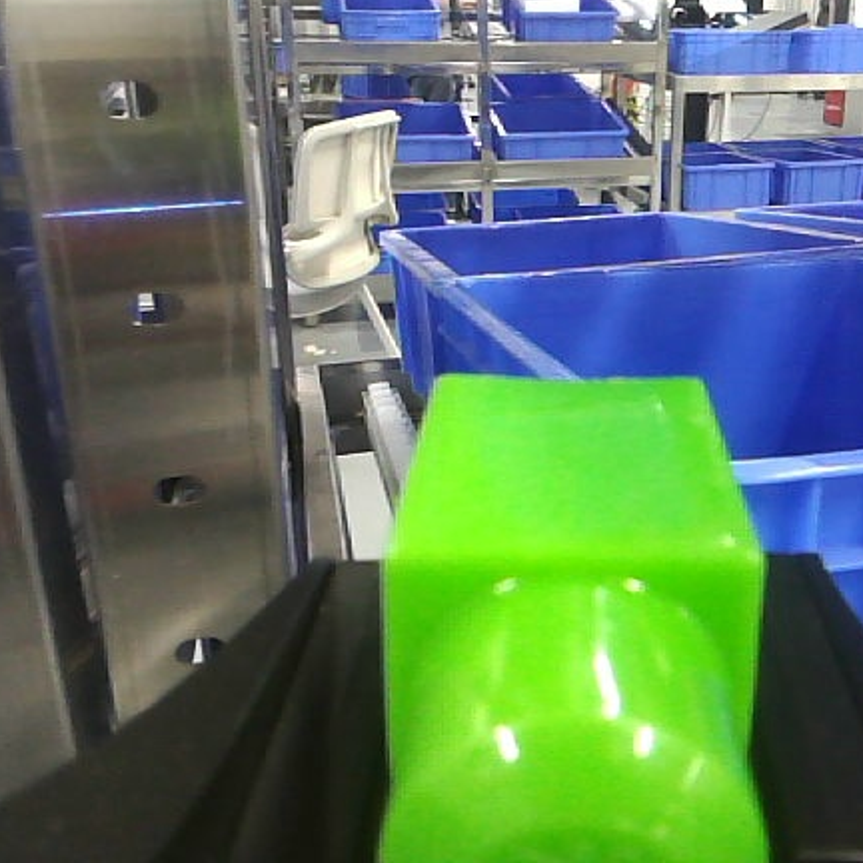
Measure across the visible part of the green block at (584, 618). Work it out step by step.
Physical size ~ 3.3 cm
Opposite edges: (384, 618), (760, 618)
Size in pixels = 760 - 384 = 376 px
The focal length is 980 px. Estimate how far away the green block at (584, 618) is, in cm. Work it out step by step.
Distance = focal length * physical size / size in pixels = 980 * 3.3 / 376 = 8.6 cm
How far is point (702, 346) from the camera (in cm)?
70.0
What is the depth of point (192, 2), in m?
0.21
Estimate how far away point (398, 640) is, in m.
0.09
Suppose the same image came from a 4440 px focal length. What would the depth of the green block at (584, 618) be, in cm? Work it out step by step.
Distance = focal length * physical size / size in pixels = 4440 * 3.3 / 376 = 39.0 cm
